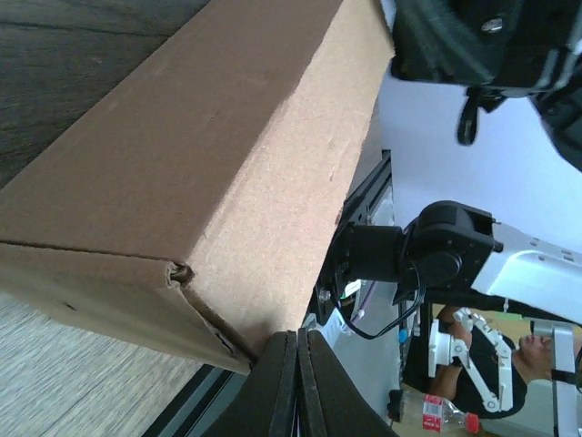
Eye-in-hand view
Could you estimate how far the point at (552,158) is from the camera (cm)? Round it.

It's 56 cm away.

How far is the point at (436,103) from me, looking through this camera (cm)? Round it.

Roughly 60 cm from the viewpoint.

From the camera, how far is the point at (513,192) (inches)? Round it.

Estimated at 24 in.

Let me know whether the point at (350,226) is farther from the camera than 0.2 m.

Yep

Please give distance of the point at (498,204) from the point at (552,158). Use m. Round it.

Best guess: 0.11 m.

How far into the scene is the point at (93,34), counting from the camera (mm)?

About 142 mm from the camera.

